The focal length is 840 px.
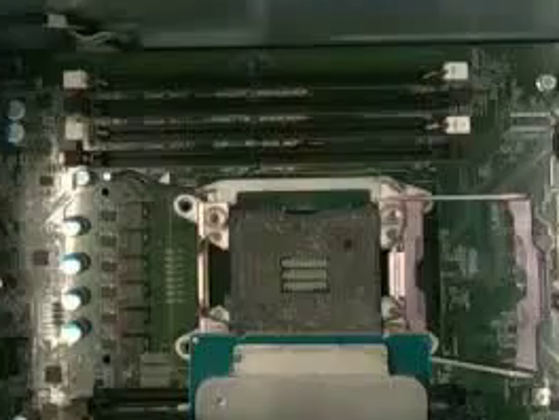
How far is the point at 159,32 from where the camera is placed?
0.332 m

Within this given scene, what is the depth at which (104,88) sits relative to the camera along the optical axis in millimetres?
333

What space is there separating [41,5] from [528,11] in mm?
167

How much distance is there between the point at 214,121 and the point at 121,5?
69 millimetres

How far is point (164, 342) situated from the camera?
33.8 centimetres

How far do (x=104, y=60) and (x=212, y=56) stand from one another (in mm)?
44

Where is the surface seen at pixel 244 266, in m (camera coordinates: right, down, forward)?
(-0.014, 0.021, 0.334)

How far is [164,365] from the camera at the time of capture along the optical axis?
33.8cm

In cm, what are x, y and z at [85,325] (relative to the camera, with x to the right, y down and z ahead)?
(-7.7, 4.5, 33.6)

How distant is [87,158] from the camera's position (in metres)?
0.327

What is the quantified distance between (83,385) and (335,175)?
0.130 meters

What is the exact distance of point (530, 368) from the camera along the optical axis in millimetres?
340

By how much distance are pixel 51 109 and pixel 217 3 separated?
0.096 metres

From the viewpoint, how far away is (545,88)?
33.7 centimetres

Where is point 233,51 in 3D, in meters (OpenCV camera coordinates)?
(-0.018, -0.064, 0.336)

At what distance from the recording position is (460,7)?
27.6cm

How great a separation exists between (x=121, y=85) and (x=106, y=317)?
92 mm

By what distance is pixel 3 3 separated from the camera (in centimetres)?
26.6
